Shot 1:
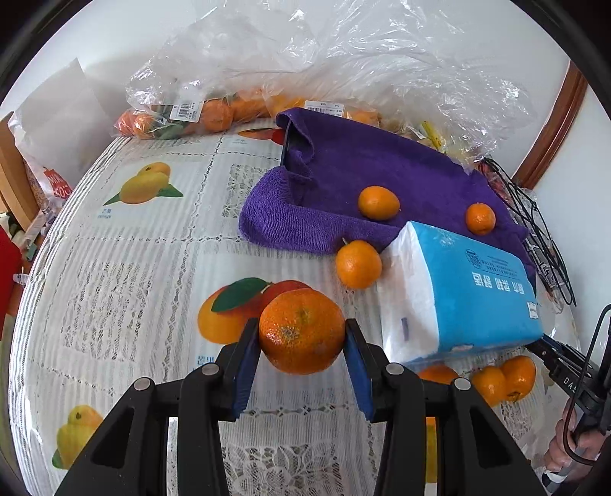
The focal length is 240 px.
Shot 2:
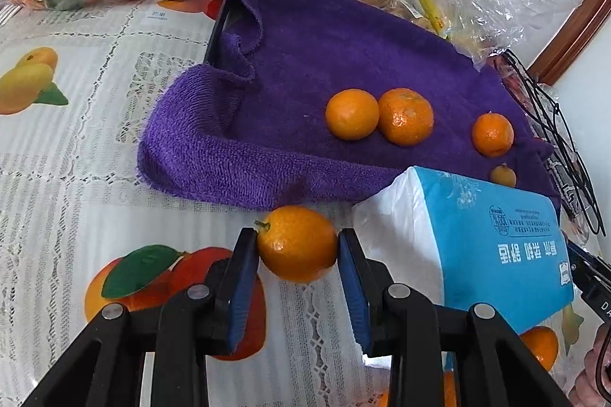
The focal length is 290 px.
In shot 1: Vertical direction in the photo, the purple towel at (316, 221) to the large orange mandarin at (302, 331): down.
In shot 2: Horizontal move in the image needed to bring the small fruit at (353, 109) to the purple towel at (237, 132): left.
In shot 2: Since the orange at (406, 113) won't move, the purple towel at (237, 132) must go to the right in the image to meet it.
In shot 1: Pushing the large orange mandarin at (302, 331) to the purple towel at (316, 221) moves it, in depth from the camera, farther
